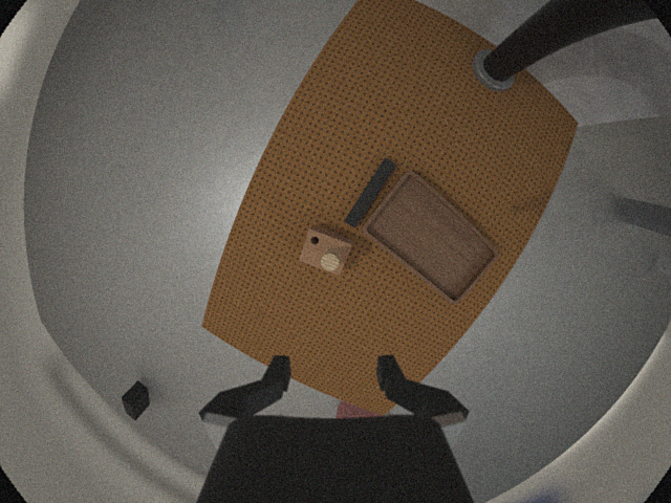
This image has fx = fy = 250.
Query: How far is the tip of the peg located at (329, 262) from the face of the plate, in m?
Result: Roughly 0.034 m
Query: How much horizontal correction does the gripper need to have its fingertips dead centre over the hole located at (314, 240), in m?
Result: Roughly 0.069 m
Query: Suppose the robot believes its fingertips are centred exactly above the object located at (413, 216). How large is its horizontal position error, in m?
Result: Roughly 0.147 m
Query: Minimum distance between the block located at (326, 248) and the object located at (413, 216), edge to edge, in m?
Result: Roughly 0.026 m
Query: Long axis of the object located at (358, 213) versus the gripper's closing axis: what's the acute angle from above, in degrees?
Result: Roughly 58°
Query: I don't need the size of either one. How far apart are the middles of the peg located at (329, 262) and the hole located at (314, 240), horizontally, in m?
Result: Roughly 0.041 m
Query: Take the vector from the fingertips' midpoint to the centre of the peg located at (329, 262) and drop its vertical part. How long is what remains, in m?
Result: Roughly 0.052 m
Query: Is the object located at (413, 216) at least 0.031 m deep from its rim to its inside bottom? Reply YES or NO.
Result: NO
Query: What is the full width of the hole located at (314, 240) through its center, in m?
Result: Roughly 0.014 m
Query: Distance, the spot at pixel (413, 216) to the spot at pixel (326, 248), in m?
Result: Roughly 0.165 m
